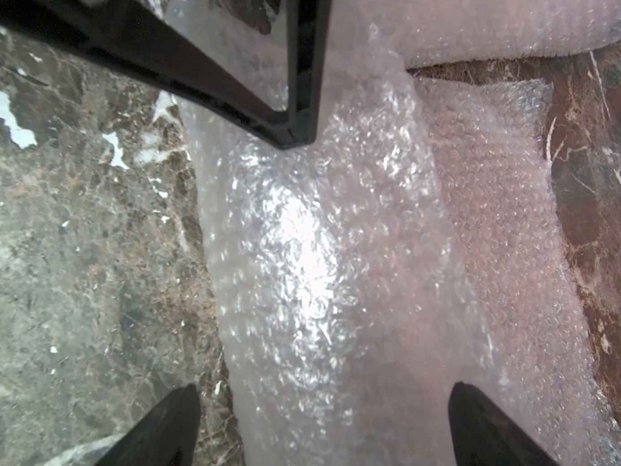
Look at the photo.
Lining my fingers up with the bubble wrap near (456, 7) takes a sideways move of 7.4 centimetres to the right.
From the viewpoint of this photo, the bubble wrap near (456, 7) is 16.6 centimetres away.
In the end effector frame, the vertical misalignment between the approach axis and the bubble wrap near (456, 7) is 11.6 centimetres up.
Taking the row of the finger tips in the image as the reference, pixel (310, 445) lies below it.
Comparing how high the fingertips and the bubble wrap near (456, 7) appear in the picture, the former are lower.
